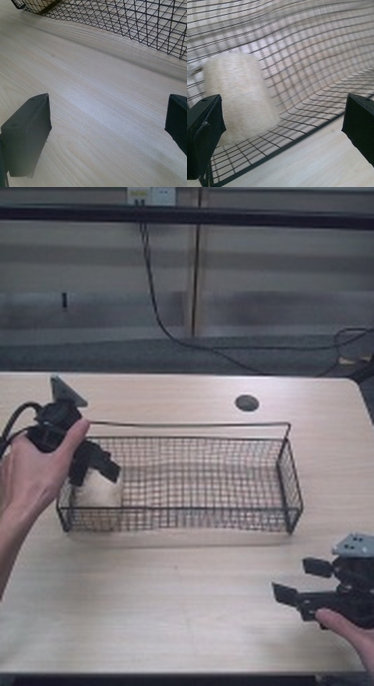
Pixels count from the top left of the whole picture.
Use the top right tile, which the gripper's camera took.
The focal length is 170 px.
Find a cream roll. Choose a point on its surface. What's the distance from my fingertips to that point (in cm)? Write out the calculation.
Where the fingertips would meet: at (281, 104), depth ≈ 11.4 cm
Cream roll: at (238, 97), depth ≈ 14.5 cm
Ahead = object depth - fingertip depth = 14.5 - 11.4 = 3.1 cm
Right of the fingertips ≈ -3.4 cm
Down from the fingertips ≈ -0.5 cm
Straight-line distance = sqrt(ahead^2 + right^2 + down^2) = sqrt(3.1^2 + (-3.4)^2 + (-0.5)^2) = 4.6 cm
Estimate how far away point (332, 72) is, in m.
0.26
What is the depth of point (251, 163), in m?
0.21
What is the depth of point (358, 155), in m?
0.28
